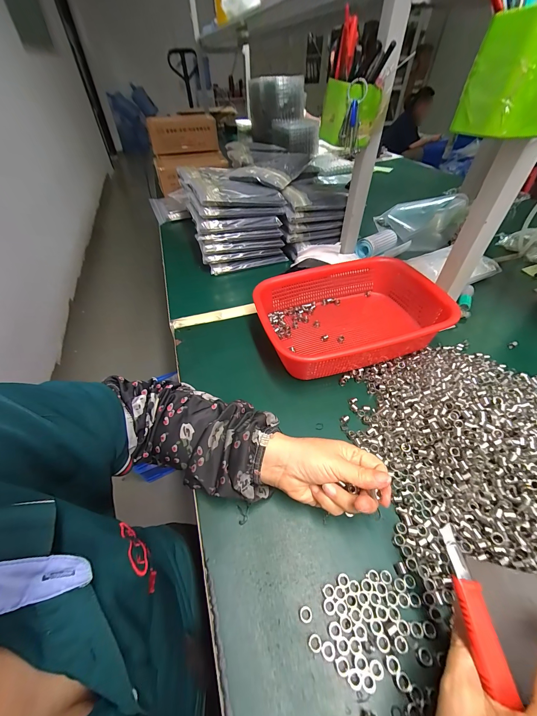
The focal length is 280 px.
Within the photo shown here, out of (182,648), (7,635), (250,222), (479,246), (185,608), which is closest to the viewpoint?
(7,635)

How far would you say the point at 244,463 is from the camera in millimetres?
270

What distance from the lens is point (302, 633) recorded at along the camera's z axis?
235 millimetres

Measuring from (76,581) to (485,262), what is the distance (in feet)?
2.627

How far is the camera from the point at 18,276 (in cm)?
146.4

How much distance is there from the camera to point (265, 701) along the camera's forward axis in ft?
0.687

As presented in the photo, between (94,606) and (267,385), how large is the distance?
0.287m

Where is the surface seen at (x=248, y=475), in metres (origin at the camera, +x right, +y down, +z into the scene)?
(-0.020, 0.120, 0.279)

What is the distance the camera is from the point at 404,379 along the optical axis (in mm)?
391

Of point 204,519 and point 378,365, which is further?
point 378,365

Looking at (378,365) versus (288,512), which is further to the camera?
(378,365)

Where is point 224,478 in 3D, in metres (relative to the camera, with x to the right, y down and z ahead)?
(-0.044, 0.121, 0.276)

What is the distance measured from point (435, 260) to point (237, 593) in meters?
0.629

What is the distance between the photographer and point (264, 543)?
27.9 centimetres

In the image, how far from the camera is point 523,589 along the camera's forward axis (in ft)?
0.715

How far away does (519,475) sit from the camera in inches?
11.05

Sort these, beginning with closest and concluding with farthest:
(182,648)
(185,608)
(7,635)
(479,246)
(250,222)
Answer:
1. (7,635)
2. (182,648)
3. (185,608)
4. (479,246)
5. (250,222)

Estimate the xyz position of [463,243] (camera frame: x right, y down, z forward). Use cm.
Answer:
(27.7, -16.2, 39.0)

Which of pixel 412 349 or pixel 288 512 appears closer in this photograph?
pixel 288 512

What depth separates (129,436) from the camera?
29.0cm

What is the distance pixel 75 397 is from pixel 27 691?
181 mm

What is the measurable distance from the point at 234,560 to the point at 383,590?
0.139 meters

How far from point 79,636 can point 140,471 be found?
3.109 ft
